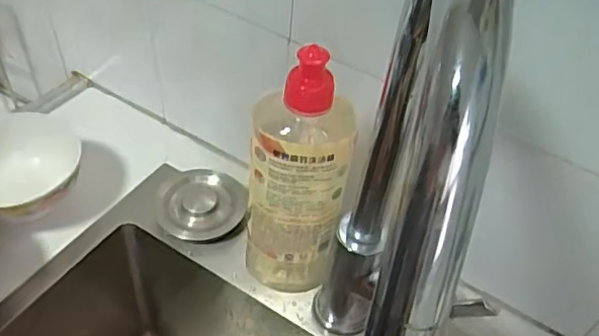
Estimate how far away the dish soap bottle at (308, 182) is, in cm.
42.9
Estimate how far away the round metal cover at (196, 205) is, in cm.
54.0
